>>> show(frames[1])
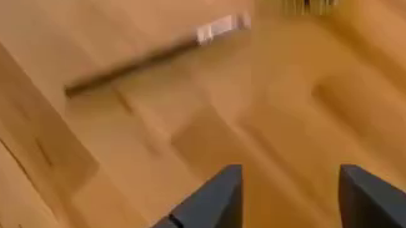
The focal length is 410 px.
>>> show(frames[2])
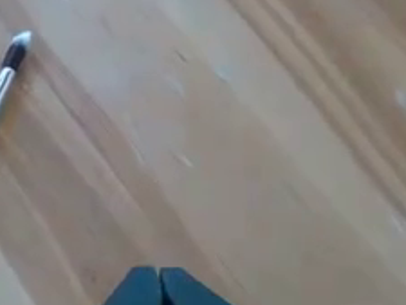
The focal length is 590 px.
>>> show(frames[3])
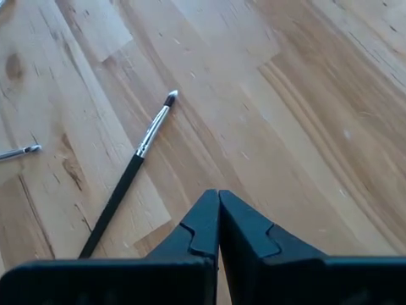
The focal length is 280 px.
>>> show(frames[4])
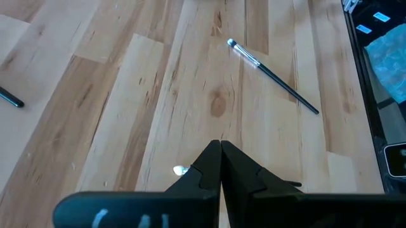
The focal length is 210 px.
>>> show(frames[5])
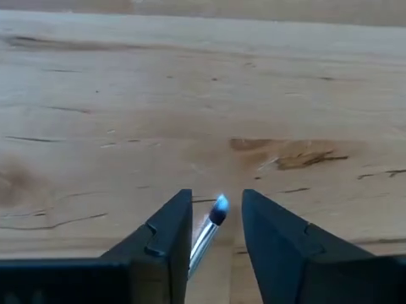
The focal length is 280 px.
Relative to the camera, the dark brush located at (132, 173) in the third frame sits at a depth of 7 inches.
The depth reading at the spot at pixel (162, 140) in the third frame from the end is 8 inches.
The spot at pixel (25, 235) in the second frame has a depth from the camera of 7 inches.
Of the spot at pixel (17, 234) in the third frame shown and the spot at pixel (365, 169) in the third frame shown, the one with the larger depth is the spot at pixel (17, 234) in the third frame shown.
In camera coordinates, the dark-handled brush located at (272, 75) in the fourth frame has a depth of 11 inches.
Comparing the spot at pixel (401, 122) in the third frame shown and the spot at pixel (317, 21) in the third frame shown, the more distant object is the spot at pixel (317, 21) in the third frame shown.
